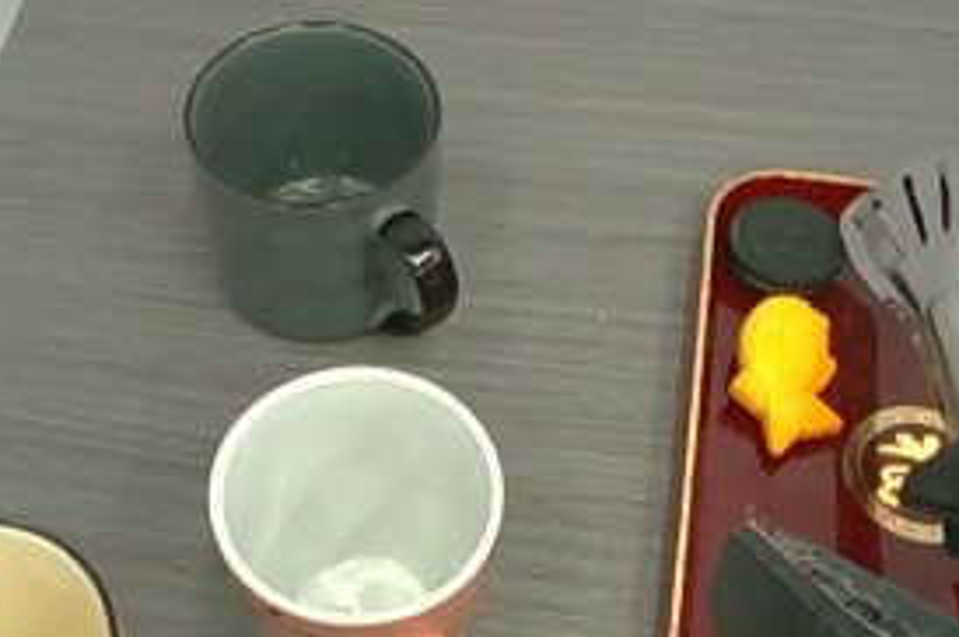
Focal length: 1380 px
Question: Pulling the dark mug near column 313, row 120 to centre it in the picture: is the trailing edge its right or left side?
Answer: left

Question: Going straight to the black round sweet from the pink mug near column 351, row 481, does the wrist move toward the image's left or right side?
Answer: right

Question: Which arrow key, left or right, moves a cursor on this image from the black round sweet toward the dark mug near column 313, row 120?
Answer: left

